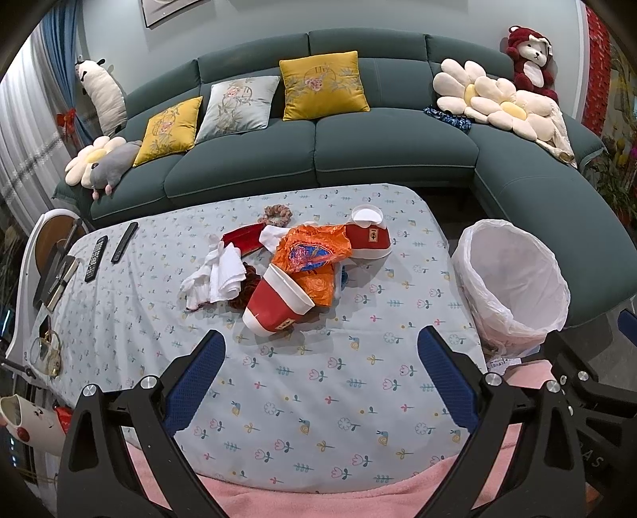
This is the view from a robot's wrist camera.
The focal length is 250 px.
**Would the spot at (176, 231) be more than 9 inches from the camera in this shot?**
Yes.

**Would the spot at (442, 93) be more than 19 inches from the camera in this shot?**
Yes.

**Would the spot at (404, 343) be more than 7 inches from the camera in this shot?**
Yes.

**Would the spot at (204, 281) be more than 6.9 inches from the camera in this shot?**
Yes.

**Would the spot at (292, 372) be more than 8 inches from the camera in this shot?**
Yes.

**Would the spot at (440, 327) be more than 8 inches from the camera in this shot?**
Yes.

